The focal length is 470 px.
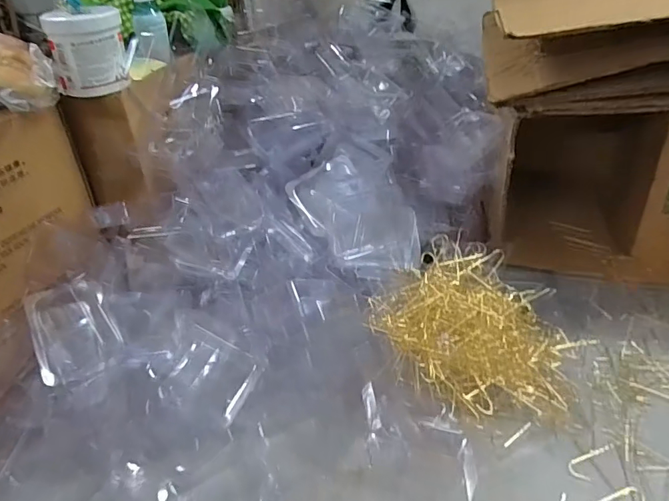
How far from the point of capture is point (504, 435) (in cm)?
45.4

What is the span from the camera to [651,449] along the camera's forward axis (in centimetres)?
44.8

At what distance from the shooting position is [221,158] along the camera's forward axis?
0.554 metres

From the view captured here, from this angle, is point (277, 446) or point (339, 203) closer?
point (277, 446)

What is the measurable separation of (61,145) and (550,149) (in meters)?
0.790

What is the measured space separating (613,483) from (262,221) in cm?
39.4

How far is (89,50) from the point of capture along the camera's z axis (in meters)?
0.452

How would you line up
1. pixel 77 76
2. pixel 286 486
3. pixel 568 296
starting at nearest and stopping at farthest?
pixel 286 486 < pixel 77 76 < pixel 568 296

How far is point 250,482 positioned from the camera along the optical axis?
1.343 ft

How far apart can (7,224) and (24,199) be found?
0.032 m

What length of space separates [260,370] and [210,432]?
73mm

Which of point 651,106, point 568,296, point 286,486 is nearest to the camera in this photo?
point 286,486

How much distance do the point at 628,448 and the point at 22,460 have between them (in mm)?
518

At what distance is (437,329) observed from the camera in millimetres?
451

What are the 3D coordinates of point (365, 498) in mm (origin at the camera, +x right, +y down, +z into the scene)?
(22, 201, 406)

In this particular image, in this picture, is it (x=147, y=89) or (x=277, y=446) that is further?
(x=147, y=89)

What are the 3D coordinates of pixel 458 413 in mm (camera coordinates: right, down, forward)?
(104, 141, 440)

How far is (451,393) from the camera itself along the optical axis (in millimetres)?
445

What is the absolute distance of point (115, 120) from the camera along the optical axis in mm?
488

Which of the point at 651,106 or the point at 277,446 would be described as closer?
the point at 277,446

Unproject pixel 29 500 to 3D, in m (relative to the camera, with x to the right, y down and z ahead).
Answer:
(-0.256, 0.208, 0.380)

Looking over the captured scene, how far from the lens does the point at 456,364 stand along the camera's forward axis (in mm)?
459

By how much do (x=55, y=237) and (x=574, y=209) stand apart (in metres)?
0.814
